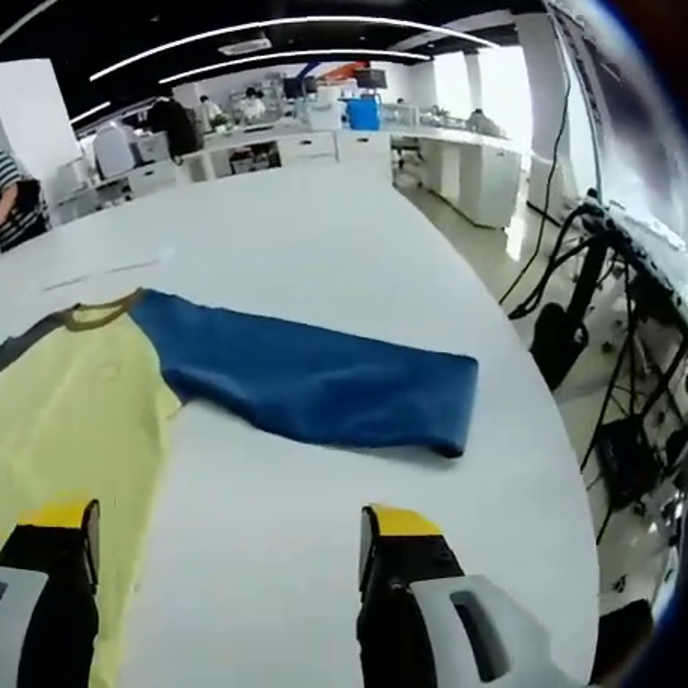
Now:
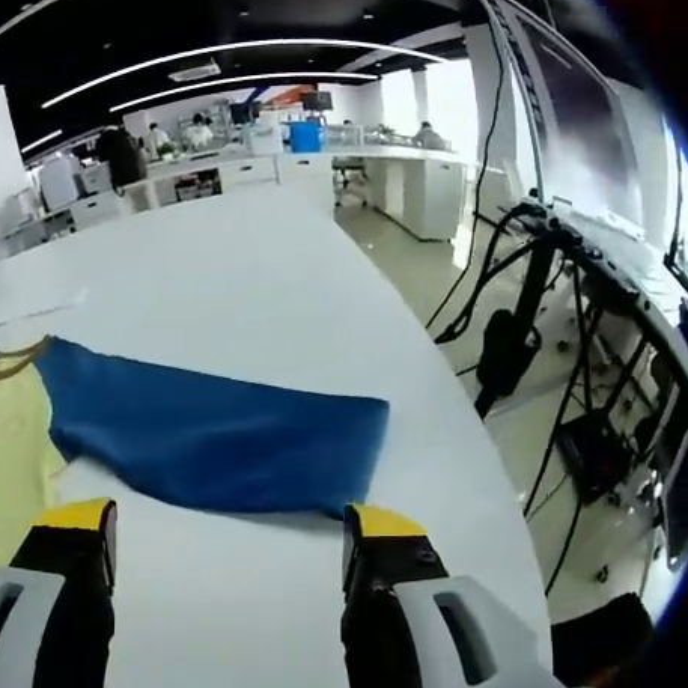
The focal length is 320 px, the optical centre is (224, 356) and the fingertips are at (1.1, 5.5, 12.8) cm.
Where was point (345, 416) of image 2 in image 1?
[443, 369]
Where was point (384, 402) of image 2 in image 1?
[475, 361]
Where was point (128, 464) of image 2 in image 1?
[254, 404]
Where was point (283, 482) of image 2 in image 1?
[397, 424]
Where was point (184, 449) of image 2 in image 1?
[305, 392]
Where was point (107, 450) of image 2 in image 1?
[230, 392]
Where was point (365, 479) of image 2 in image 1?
[464, 427]
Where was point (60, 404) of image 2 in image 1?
[166, 350]
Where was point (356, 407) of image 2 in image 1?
[451, 362]
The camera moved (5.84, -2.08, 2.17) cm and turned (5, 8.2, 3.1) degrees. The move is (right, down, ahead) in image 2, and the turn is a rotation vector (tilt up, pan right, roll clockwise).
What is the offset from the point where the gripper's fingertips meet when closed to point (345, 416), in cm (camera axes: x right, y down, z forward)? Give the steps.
Match in image 1: (443, 369)
Lens distortion: too large to triangulate
Depth by eye ≈ 21.3 cm
Right of the camera ≈ 8.6 cm
Down from the camera ≈ 4.3 cm
Offset = (right, down, depth) - fingertips = (8.6, 4.3, 21.3) - (1.1, 5.5, 12.8) = (7.5, -1.2, 8.5) cm
Between the fingers? no
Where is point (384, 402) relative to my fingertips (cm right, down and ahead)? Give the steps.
Match in image 1: (475, 361)
Lens distortion: too large to triangulate
Depth by eye ≈ 21.1 cm
Right of the camera ≈ 11.7 cm
Down from the camera ≈ 3.4 cm
Offset = (right, down, depth) - fingertips = (11.7, 3.4, 21.1) - (1.1, 5.5, 12.8) = (10.6, -2.1, 8.3) cm
Between the fingers? no
